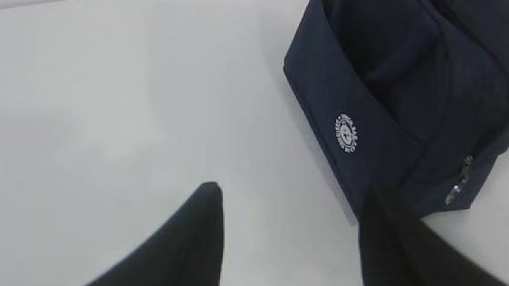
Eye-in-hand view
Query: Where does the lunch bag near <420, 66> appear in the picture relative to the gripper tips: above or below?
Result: above
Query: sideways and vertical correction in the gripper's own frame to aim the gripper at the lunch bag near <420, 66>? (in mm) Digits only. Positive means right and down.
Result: [+95, +23]
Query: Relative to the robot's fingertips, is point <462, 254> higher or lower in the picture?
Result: lower
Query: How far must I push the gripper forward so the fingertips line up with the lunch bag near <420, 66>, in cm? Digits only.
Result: 20.7
